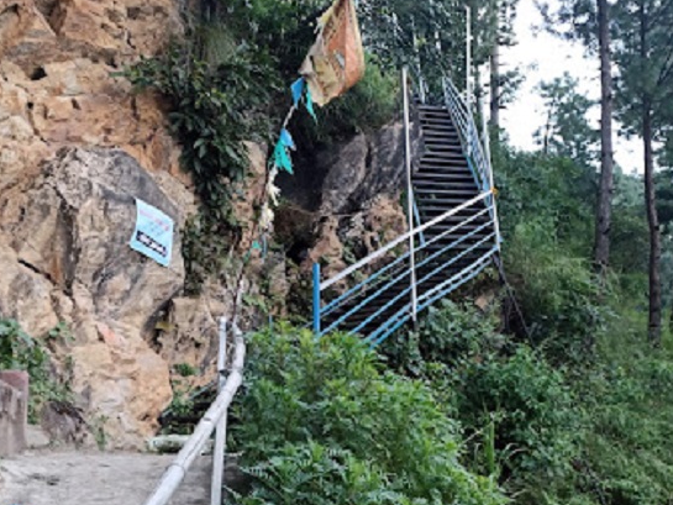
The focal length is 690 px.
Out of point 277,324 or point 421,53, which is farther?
point 421,53

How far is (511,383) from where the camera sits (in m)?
6.47

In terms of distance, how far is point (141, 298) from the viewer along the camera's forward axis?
5.35 m

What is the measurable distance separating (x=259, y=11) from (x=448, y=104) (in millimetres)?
3933

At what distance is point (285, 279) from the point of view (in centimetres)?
768

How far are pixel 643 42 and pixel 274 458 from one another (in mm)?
12110

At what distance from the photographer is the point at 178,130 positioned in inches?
240

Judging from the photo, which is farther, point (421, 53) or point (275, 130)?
point (421, 53)

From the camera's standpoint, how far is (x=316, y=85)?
6853mm

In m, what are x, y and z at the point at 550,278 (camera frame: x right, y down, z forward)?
(2.80, 0.33, 8.92)

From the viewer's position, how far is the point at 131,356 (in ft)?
16.8

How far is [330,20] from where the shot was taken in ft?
22.6

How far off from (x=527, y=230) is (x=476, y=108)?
287 centimetres

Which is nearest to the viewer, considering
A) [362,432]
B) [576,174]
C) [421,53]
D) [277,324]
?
[362,432]

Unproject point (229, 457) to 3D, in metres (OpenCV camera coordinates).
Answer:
(-0.44, 0.84, 2.94)

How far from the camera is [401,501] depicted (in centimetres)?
220

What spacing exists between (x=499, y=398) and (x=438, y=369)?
62 centimetres

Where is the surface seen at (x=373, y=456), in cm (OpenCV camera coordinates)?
(15, 80, 278)

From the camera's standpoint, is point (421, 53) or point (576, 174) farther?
point (576, 174)

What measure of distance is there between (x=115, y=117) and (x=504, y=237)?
610 centimetres

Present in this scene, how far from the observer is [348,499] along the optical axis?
7.32ft

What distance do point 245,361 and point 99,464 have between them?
2.66ft

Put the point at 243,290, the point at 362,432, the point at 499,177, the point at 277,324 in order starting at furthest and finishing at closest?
the point at 499,177 → the point at 243,290 → the point at 277,324 → the point at 362,432
